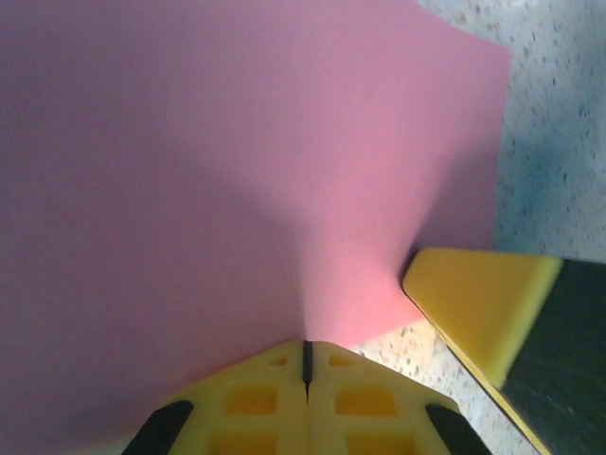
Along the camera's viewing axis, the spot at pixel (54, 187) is 2.4 in out.
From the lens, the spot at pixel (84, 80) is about 2.4 in away.
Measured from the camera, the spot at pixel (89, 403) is 2.7 in away.
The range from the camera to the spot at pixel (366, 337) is 4.5 in.
